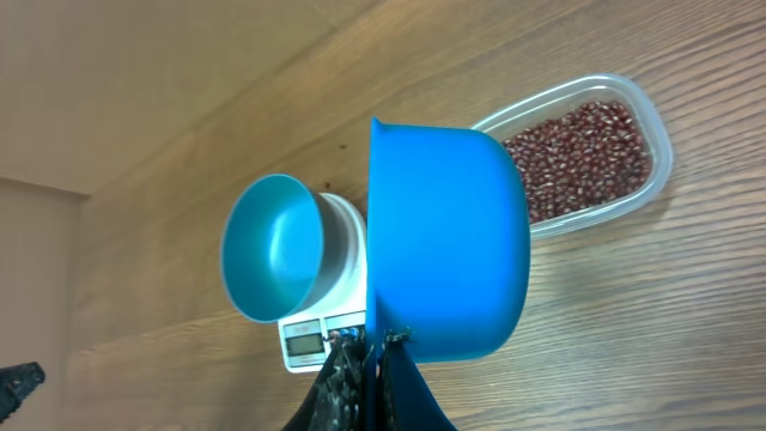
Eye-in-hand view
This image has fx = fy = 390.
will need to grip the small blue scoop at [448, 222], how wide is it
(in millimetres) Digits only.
42
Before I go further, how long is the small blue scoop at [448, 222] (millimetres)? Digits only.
63
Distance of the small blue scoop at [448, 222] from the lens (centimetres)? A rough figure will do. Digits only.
10
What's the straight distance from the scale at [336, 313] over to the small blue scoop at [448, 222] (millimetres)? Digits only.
396
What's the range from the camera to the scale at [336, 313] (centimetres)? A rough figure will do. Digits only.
47
